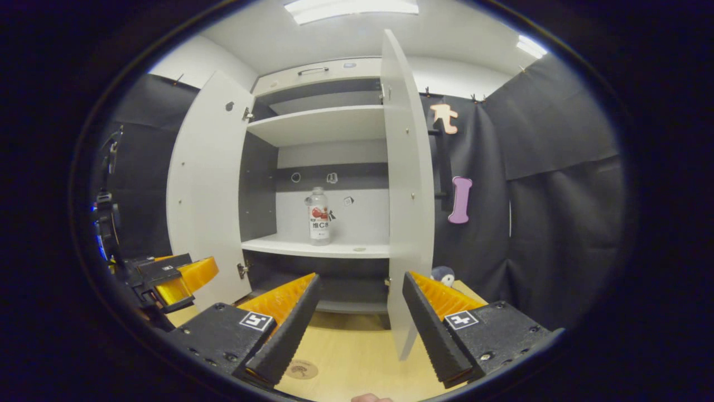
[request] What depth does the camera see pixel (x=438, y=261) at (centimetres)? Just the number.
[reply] 90.9
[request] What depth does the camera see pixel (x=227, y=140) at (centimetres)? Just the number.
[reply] 38.9
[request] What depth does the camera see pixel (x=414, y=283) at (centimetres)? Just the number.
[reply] 12.2
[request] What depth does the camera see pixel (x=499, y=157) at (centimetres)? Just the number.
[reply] 80.2
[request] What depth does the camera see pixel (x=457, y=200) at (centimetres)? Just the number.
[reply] 88.6
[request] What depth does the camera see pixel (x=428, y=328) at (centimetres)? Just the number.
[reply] 7.4
